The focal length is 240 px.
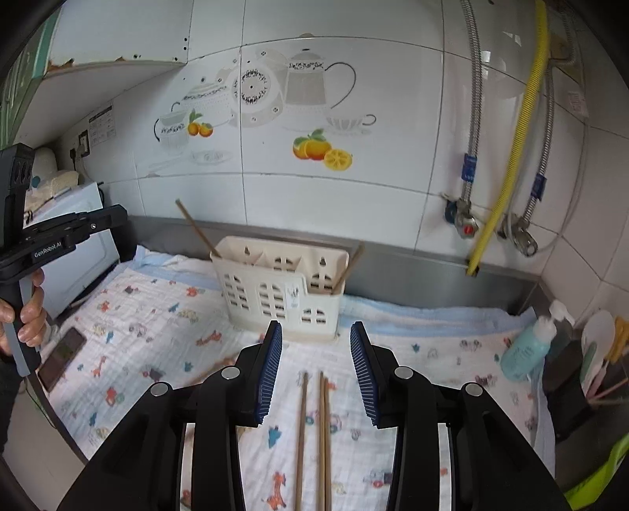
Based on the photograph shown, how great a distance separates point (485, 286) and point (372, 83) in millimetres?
417

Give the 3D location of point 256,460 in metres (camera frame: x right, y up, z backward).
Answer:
(-0.070, -0.236, -0.220)

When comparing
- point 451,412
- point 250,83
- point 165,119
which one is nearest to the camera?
point 451,412

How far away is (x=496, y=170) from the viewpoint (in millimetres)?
292

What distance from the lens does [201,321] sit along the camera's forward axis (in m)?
0.404

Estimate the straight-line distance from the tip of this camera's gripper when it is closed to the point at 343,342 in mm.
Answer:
272

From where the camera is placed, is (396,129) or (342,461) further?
(396,129)

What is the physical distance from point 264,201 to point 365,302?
269 mm

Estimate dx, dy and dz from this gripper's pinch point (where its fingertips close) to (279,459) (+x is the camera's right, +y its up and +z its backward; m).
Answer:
(-0.043, -0.198, -0.095)

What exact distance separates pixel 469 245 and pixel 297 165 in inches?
13.55

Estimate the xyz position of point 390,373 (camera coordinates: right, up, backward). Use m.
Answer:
(0.029, -0.040, -0.081)

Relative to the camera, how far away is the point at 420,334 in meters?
0.394

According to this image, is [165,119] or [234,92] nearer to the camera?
[234,92]

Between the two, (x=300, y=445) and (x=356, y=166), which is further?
(x=356, y=166)

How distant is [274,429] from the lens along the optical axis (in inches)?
10.17

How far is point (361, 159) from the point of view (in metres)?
0.354

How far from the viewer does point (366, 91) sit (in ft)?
0.945

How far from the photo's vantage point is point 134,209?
529 mm

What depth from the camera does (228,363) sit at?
13.38 inches

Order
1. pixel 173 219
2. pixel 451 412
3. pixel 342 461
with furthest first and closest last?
1. pixel 173 219
2. pixel 342 461
3. pixel 451 412

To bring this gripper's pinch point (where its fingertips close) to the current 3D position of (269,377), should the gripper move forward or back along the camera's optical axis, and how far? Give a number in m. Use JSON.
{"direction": "back", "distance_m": 0.045}

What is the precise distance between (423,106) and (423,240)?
0.767 ft

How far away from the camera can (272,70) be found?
292mm

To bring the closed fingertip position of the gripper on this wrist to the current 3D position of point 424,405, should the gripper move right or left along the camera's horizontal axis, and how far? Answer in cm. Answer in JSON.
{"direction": "right", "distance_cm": 3.4}

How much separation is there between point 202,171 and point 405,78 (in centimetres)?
40.8

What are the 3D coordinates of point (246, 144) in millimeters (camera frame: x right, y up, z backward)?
(-119, 217, -378)

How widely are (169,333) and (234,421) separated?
402mm
